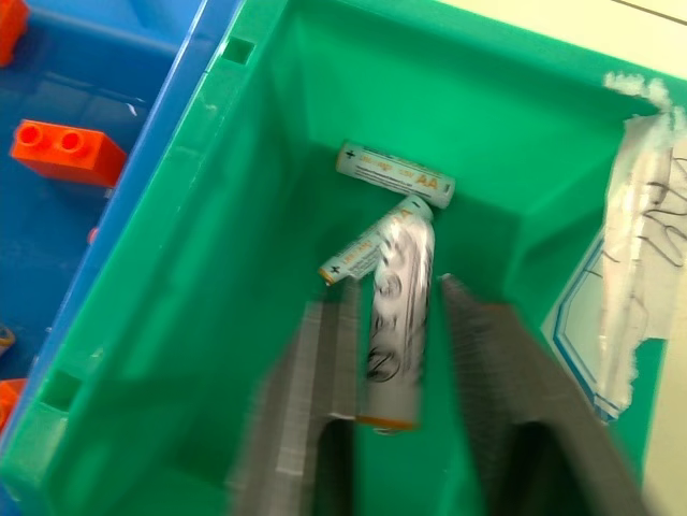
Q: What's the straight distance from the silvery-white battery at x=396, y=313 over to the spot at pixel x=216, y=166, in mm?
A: 59 mm
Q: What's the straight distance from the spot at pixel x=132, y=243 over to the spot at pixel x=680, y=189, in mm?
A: 135 mm
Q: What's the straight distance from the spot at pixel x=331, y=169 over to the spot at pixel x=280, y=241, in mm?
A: 41 mm
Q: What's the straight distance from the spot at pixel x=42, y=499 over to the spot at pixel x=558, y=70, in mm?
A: 152 mm
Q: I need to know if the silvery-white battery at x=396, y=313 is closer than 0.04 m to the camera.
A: no
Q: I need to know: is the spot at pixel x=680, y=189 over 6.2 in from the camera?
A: no
